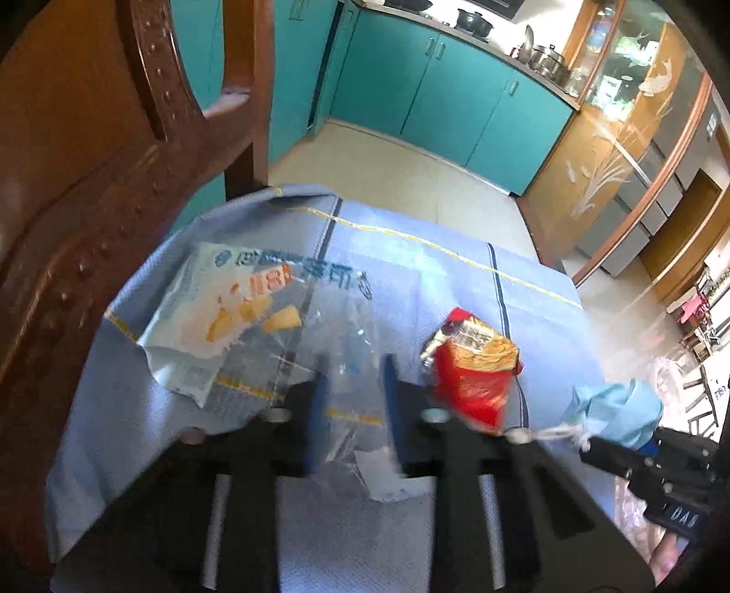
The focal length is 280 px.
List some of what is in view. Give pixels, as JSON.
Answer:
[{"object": "large clear plastic bag", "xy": [337, 329]}]

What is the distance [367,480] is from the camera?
116 millimetres

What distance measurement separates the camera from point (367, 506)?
10.7 centimetres

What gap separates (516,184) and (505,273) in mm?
1594

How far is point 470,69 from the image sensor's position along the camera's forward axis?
985mm

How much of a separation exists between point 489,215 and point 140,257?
1441 millimetres

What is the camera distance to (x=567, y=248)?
0.986m

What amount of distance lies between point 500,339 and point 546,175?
1633 mm

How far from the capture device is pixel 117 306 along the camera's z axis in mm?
100

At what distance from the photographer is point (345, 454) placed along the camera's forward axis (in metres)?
0.122

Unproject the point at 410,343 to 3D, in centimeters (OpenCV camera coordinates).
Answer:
(3.5, 3.1, 17.0)

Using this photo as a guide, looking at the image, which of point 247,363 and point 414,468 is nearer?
point 414,468

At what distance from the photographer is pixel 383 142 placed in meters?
1.380

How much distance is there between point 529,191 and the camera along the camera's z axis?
1.385 meters

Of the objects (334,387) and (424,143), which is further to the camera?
(424,143)

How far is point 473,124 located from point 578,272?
37.02 inches

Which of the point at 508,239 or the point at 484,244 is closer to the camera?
the point at 484,244

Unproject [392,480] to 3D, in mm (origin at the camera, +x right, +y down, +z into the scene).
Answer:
(19, 94, 117)
